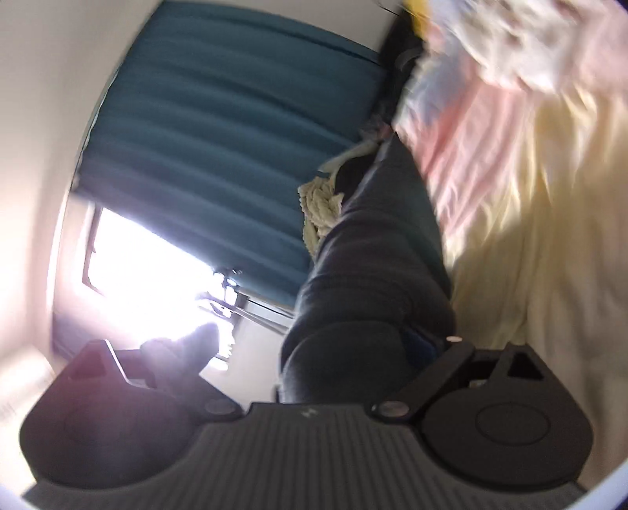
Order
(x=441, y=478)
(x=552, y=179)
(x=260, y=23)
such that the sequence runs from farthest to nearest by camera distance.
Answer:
1. (x=260, y=23)
2. (x=552, y=179)
3. (x=441, y=478)

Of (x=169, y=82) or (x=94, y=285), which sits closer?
(x=169, y=82)

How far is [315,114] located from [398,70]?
2.423ft

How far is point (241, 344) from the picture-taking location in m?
1.799

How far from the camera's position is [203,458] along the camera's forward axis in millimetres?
41

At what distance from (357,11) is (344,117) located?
0.661m

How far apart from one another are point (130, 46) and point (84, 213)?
1284 mm

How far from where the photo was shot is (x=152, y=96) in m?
1.497

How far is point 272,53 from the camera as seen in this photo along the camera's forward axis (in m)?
1.494

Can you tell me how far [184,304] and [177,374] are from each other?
78.83 inches

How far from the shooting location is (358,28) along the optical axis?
52.82 inches

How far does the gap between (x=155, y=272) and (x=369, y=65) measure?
1.956 m

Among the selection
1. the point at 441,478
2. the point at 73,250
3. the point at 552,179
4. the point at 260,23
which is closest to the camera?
the point at 441,478

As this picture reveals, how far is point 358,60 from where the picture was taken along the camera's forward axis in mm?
1528

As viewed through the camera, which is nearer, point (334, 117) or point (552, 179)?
point (552, 179)

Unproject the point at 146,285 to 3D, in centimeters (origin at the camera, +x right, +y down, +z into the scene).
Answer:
(-113.1, 20.9, 183.6)

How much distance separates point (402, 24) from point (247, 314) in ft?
5.315

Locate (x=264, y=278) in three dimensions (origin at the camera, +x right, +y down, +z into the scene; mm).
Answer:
(-244, 128, 1646)

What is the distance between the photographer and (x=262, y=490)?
0.035m

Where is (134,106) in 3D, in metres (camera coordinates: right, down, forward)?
(-1.137, -0.978, 1.503)

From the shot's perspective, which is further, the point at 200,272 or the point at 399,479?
the point at 200,272

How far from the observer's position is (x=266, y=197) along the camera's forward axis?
1625mm

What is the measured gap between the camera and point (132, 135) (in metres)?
1.528
